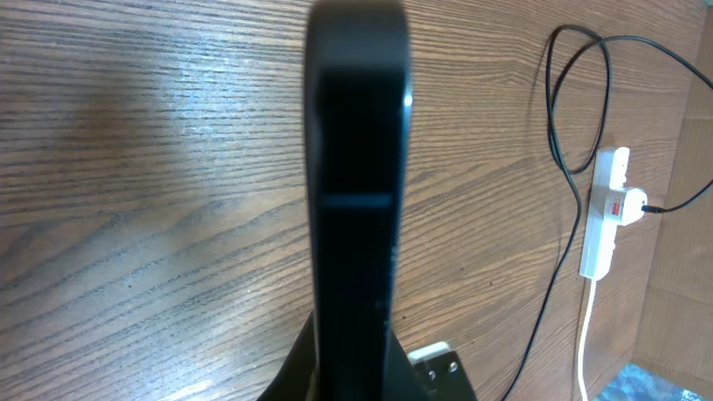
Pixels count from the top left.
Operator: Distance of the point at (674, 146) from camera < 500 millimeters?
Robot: No.
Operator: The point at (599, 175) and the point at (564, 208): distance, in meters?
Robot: 0.090 meters.
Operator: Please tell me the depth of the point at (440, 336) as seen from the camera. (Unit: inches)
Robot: 15.1 inches.
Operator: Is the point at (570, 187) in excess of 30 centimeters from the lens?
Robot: Yes.
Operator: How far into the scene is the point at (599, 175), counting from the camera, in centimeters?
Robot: 52.9 centimeters.
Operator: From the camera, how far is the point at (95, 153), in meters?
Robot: 0.179 meters.
